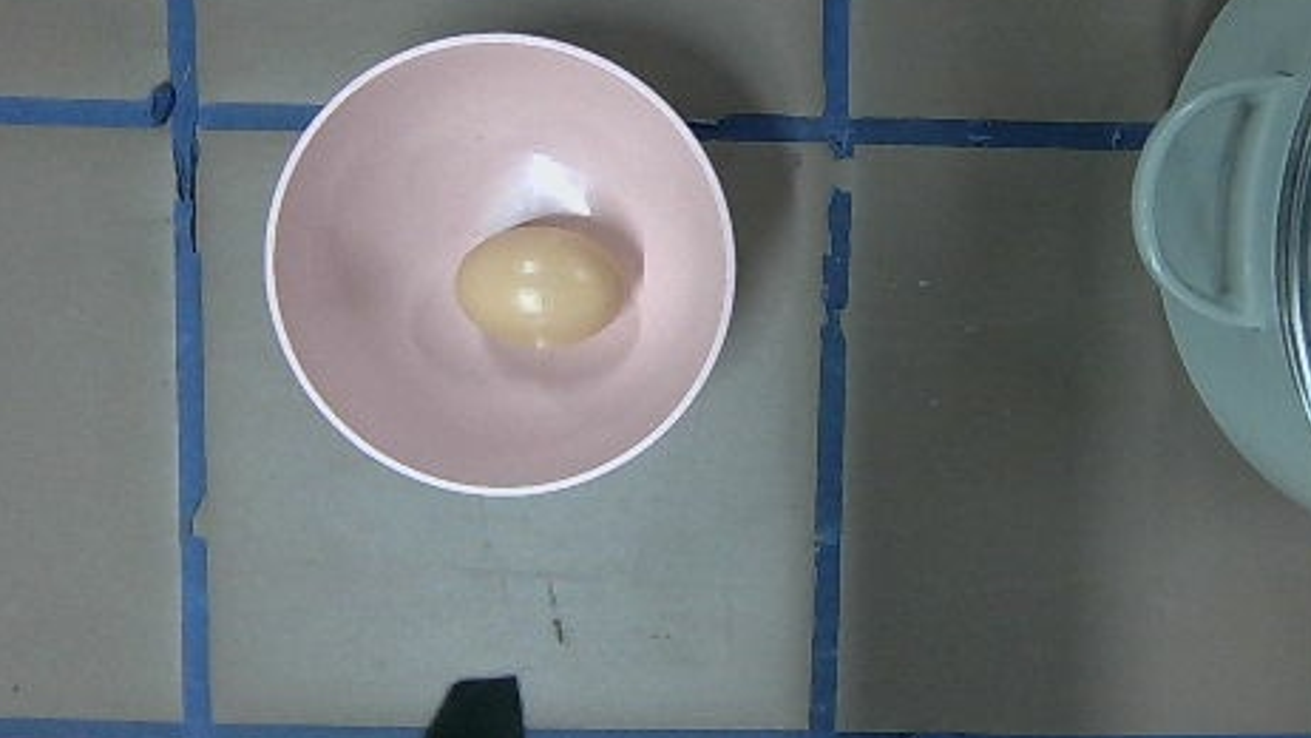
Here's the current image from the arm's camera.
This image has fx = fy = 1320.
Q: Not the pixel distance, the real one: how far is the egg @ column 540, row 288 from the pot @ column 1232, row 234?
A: 22.5 centimeters
